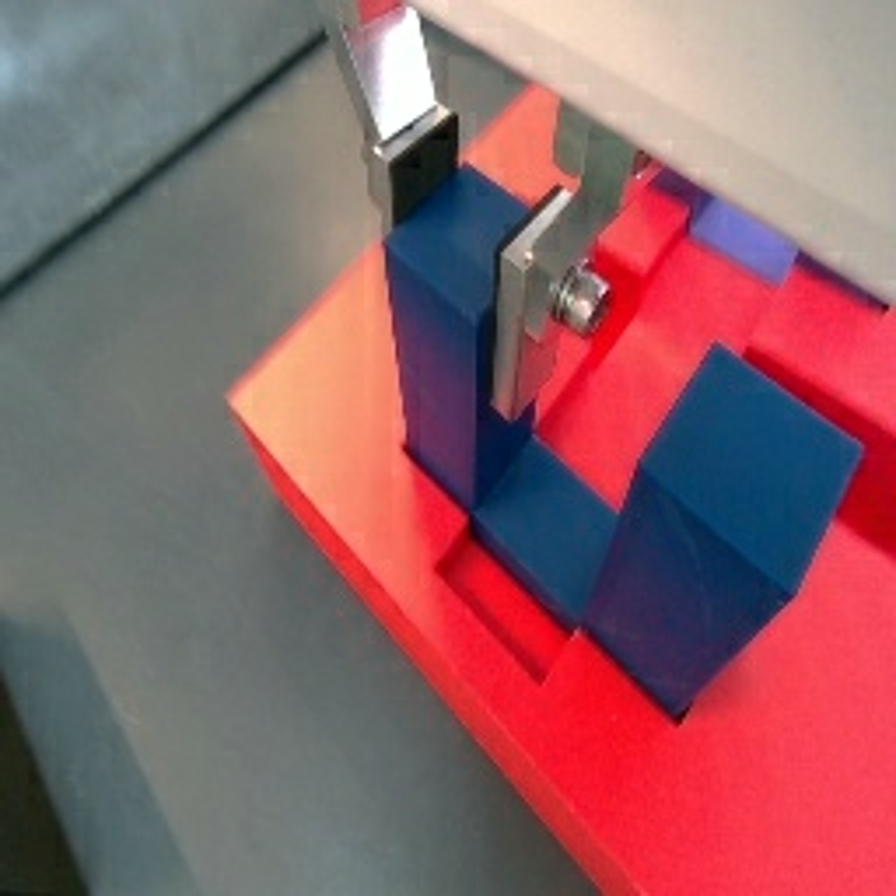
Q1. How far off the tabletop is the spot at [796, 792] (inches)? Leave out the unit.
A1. 2.1

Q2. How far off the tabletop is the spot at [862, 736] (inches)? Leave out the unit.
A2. 2.1

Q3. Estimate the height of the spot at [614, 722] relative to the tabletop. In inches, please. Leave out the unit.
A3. 2.1

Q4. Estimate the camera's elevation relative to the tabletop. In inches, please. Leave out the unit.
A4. 8.1

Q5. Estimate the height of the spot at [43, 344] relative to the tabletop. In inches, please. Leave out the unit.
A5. 0.0

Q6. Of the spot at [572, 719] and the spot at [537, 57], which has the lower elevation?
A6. spot at [572, 719]

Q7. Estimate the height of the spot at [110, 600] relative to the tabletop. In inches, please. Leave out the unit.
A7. 0.0

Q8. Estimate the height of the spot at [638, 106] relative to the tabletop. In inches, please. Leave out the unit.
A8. 6.4

